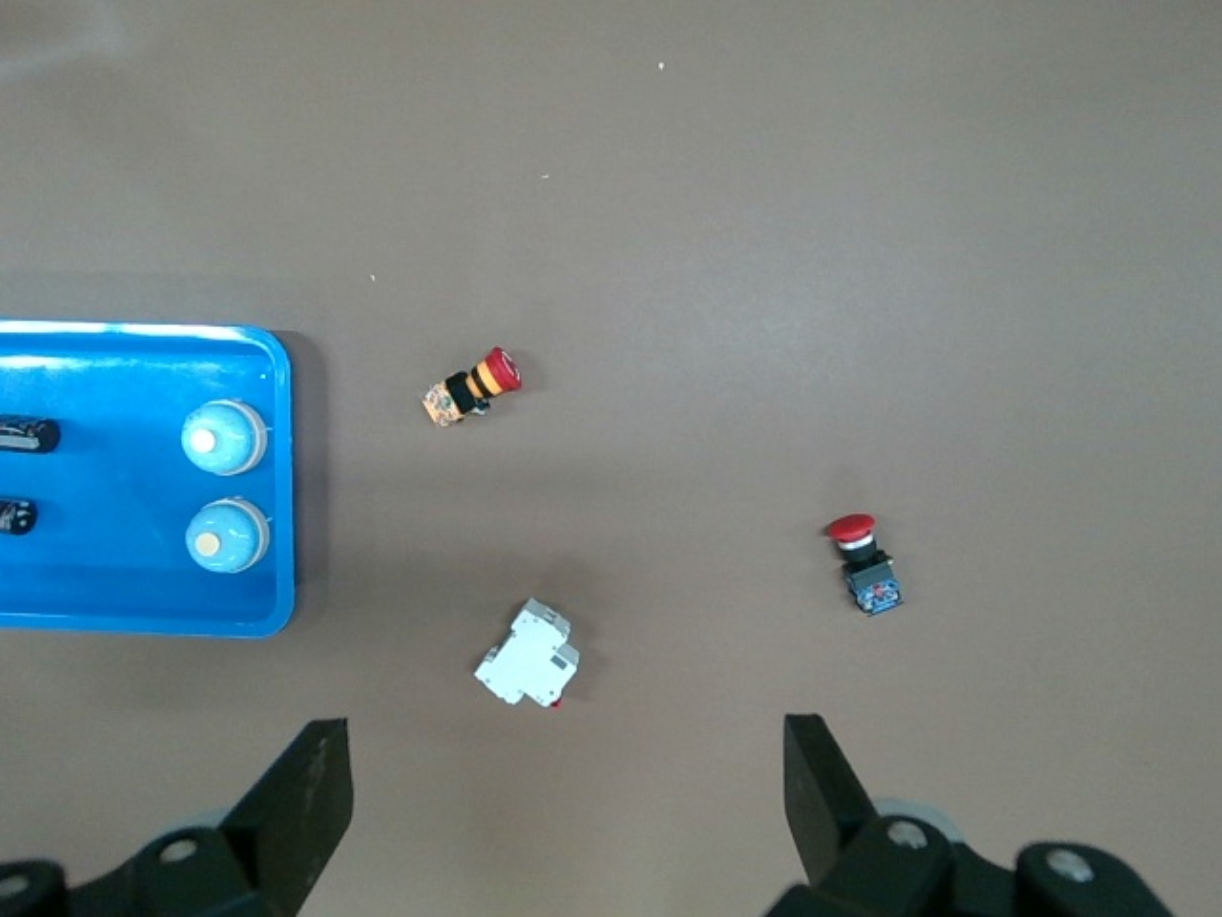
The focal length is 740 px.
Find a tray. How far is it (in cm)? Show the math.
Pixel: (104, 562)
Edge pixels: (147, 325), (147, 633)
Size in pixels = 633 - 325 = 308 px
Physical size: about 26.1 cm
Depth = focal length * physical size / size in pixels = 740 * 26.1 / 308 = 62.7 cm
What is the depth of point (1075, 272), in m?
0.60
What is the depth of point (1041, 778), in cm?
64.3
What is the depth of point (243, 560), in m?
0.61
